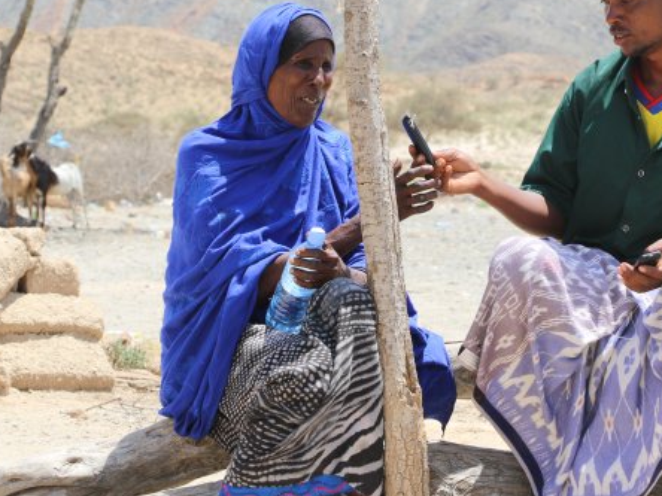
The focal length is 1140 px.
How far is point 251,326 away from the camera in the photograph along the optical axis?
3289 millimetres

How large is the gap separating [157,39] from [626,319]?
4926 centimetres

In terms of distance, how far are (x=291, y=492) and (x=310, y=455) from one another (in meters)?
0.15

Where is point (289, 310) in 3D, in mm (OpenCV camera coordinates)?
(-116, 177, 3220)

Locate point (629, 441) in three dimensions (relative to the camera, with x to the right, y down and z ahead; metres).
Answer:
(0.81, 0.52, 3.08)

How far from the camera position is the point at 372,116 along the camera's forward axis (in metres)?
3.05

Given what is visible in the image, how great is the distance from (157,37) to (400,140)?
84.0 feet

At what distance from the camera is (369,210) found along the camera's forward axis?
10.2 feet

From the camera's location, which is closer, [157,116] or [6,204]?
[6,204]

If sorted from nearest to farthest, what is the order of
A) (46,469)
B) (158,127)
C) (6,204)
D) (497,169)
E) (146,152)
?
1. (46,469)
2. (6,204)
3. (146,152)
4. (497,169)
5. (158,127)

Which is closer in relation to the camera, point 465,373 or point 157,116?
point 465,373

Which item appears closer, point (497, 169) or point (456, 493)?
point (456, 493)

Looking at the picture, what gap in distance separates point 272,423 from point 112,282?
264 inches

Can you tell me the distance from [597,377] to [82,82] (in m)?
39.7

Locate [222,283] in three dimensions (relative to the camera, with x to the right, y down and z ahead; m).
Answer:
(-0.31, 0.10, 3.31)

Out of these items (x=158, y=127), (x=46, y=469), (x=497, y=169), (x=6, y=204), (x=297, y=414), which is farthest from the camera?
(x=158, y=127)

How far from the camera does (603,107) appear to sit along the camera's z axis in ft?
11.5

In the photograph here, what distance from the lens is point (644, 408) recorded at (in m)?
3.08

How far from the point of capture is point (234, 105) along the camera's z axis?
12.0ft

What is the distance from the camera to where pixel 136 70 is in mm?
43681

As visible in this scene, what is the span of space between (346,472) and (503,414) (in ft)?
1.59

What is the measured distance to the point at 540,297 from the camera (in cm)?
314

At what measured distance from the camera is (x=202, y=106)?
38874 millimetres
